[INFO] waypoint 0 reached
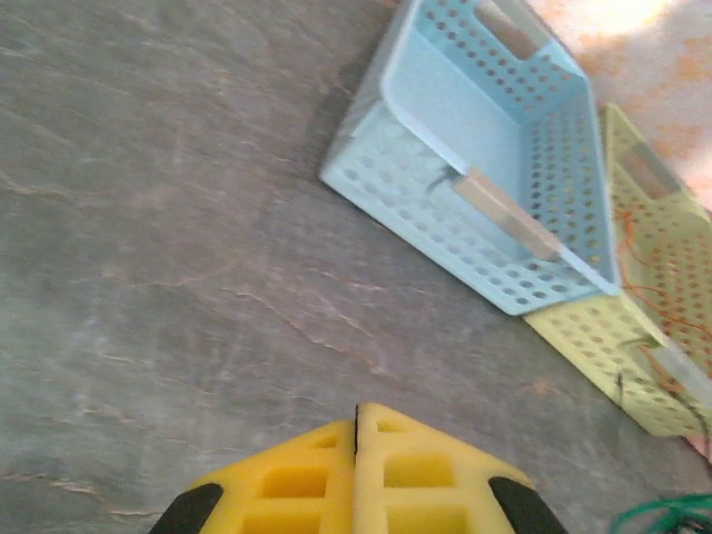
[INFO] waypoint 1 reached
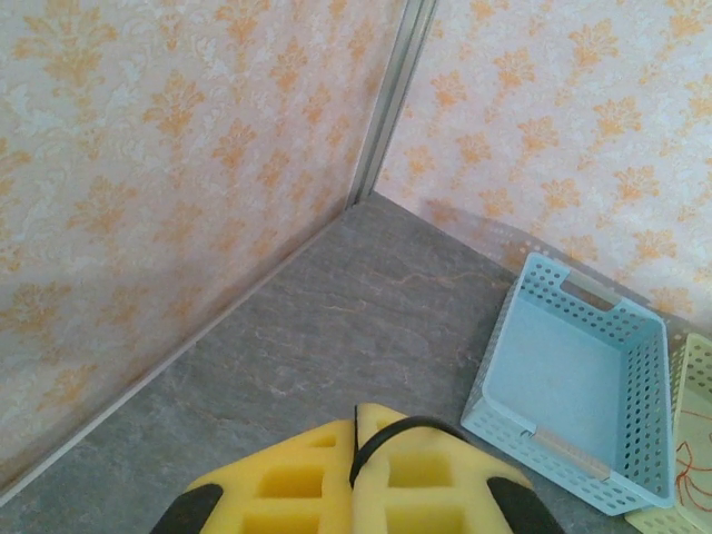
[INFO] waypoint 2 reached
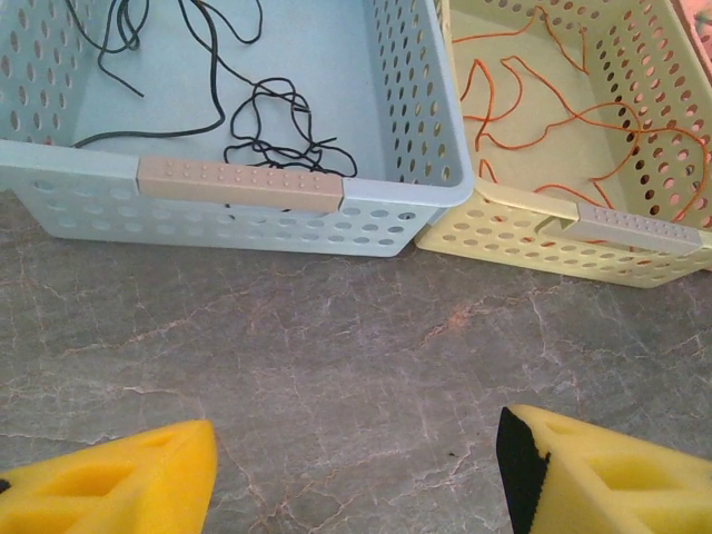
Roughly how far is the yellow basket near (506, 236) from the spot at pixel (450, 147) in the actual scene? 71 mm
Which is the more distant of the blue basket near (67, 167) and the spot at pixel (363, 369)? the spot at pixel (363, 369)
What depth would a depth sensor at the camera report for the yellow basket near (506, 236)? 258 mm
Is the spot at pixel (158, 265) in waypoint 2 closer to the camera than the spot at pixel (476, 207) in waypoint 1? yes
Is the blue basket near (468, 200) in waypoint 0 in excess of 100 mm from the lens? yes
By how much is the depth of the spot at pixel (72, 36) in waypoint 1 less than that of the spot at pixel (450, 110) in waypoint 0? 176 mm
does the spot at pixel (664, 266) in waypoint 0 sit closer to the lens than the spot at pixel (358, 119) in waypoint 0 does no
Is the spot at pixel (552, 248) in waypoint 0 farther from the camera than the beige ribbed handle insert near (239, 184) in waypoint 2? yes
